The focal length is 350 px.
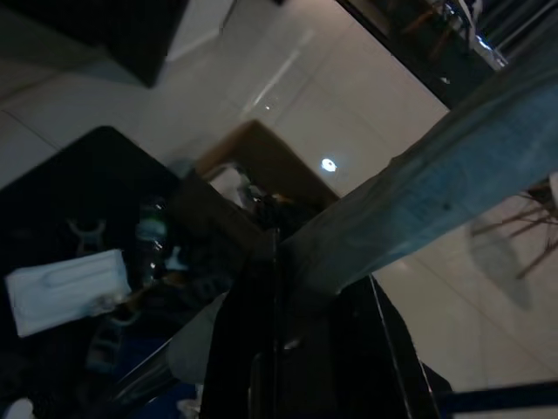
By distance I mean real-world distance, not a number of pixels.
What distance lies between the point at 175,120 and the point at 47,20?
37.4cm

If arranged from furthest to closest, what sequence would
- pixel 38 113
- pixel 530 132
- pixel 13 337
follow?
pixel 38 113 > pixel 13 337 > pixel 530 132

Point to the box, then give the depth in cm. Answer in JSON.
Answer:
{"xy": [261, 166], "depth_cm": 88.4}

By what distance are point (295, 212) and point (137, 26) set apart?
58.4 cm

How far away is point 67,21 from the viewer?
0.828 metres

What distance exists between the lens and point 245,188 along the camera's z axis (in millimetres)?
856

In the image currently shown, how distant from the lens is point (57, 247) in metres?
0.574

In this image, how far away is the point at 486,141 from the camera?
78 millimetres

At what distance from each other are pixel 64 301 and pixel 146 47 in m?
0.619

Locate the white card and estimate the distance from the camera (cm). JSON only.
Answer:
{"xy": [61, 287], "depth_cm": 54.1}

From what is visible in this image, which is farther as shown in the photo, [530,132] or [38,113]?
[38,113]

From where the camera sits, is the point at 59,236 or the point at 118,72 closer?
the point at 59,236

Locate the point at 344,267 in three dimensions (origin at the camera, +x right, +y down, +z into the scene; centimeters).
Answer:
(1.4, 1.1, 7.1)

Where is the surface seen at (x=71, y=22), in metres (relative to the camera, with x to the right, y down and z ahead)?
(-0.494, -0.464, 0.830)

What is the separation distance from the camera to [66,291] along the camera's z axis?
545 mm

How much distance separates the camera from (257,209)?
776 millimetres

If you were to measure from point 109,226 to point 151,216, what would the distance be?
77 millimetres

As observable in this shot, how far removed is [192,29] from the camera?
0.959 m

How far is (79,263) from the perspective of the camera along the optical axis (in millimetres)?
564
